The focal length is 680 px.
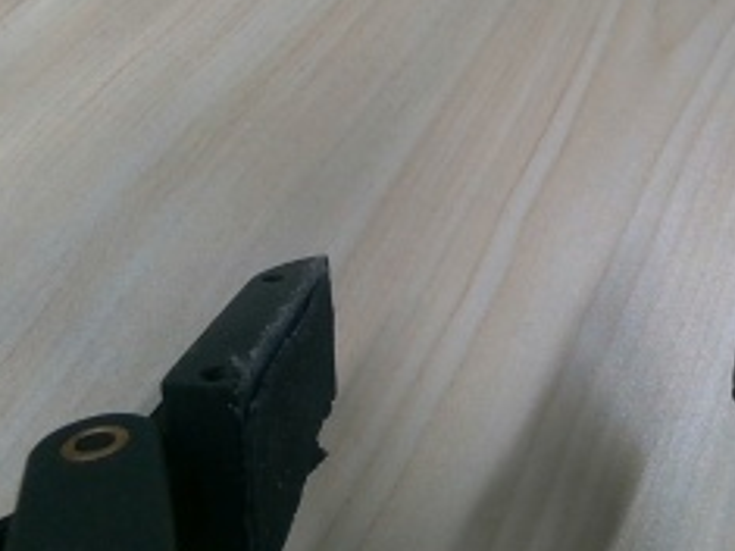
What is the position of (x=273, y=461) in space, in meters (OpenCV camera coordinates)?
(-0.010, 0.020, 0.075)

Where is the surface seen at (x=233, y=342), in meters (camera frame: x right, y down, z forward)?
(-0.014, 0.007, 0.075)

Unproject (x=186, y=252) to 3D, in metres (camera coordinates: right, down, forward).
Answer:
(-0.032, -0.004, 0.130)

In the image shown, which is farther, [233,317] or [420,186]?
[420,186]

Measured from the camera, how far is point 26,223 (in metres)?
0.131

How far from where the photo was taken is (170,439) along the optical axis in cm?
7.0

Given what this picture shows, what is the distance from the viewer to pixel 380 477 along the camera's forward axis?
116mm

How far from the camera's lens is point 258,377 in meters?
0.072

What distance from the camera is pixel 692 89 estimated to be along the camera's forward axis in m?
0.146

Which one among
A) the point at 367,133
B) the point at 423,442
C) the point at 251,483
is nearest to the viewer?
the point at 251,483

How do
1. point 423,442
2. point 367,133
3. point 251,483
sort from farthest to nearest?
1. point 367,133
2. point 423,442
3. point 251,483

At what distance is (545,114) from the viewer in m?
0.143

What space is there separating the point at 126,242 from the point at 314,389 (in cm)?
5.9

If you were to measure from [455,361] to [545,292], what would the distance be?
23mm

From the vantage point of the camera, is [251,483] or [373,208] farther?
[373,208]

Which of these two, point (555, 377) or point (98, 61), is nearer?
point (555, 377)

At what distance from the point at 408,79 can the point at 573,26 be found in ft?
0.140

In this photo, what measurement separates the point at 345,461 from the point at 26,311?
6.0cm

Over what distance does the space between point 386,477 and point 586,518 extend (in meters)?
0.035

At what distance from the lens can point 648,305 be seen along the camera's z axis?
0.128m

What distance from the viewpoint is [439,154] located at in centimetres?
13.8

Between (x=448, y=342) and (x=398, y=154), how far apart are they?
40mm

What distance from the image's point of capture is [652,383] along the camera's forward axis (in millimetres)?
122
